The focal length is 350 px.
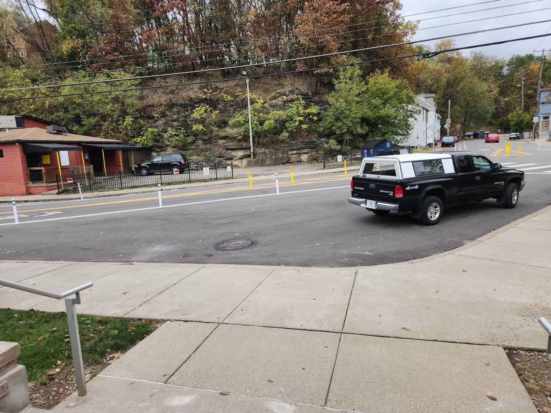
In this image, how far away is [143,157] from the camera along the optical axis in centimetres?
3794

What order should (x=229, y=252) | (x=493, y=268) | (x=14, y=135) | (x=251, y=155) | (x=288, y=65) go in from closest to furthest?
1. (x=493, y=268)
2. (x=229, y=252)
3. (x=14, y=135)
4. (x=251, y=155)
5. (x=288, y=65)

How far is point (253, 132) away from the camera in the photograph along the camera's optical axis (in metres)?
36.8

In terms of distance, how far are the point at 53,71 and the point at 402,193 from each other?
5079 centimetres

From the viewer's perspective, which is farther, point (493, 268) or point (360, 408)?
point (493, 268)

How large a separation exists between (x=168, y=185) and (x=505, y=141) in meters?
65.4

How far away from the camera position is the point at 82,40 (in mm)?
43219

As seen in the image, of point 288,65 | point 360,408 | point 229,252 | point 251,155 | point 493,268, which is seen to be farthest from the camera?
point 288,65

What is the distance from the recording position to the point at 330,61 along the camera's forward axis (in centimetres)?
3797

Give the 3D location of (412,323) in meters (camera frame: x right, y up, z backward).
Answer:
(1.72, -1.47, -4.45)

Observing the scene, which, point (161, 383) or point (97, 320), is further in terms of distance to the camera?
point (97, 320)

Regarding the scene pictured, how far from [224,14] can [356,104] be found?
20297 mm

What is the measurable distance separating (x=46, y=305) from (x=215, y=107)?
37.3 metres

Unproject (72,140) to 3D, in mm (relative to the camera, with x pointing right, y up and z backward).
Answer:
(-16151, 5238, -28172)

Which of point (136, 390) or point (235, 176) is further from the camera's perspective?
point (235, 176)

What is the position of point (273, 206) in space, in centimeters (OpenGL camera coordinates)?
(-6, 1, -1387)

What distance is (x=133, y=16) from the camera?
42156mm

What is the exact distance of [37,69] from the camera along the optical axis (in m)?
43.8

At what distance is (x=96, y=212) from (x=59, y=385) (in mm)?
13301

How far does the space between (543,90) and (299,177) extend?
84.9ft

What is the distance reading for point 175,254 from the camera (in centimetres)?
859

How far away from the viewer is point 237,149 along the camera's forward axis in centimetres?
3669

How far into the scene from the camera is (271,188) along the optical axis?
778 inches
